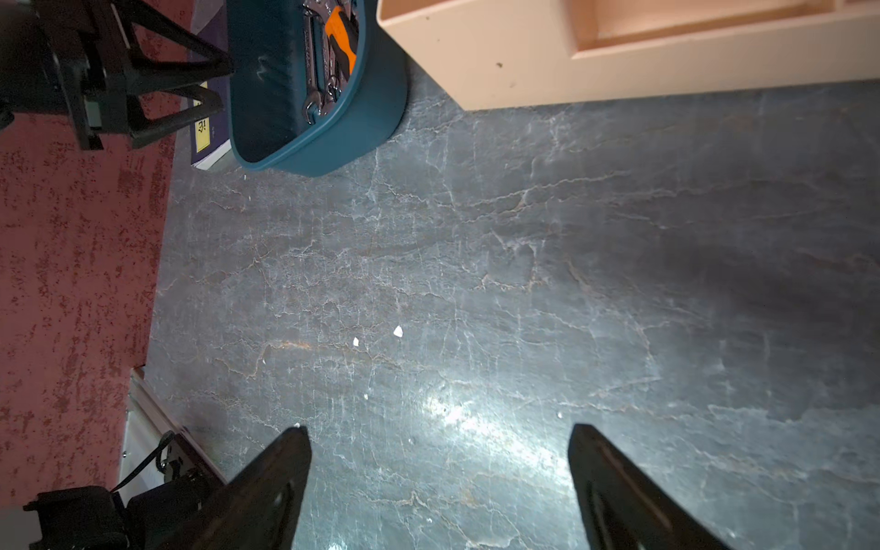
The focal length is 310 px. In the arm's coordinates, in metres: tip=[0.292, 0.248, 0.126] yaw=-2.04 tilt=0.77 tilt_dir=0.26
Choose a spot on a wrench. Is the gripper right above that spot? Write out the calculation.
Wrench: at (313, 94)
Going straight down, the gripper lands at: (537, 374)
Gap right in the image ≈ -0.221 m
Gap up in the image ≈ 0.240 m
Image right, in the arm's axes = (cos(yaw), sin(yaw)) = (cos(-2.04), sin(-2.04)) = (-0.452, -0.892)
Image up, in the arm's axes = (-sin(yaw), cos(yaw)) = (0.892, -0.452)
Move = gap right · image right + gap up · image up = -0.221 · (-0.452, -0.892) + 0.240 · (0.892, -0.452) = (0.314, 0.089) m
Target = tip + move = (0.292, 0.248) + (0.314, 0.089) = (0.606, 0.337) m
Length of the move = √(0.314² + 0.089²) = 0.326 m
Lined up (within 0.02 m)? 0.326 ≥ 0.02, so no
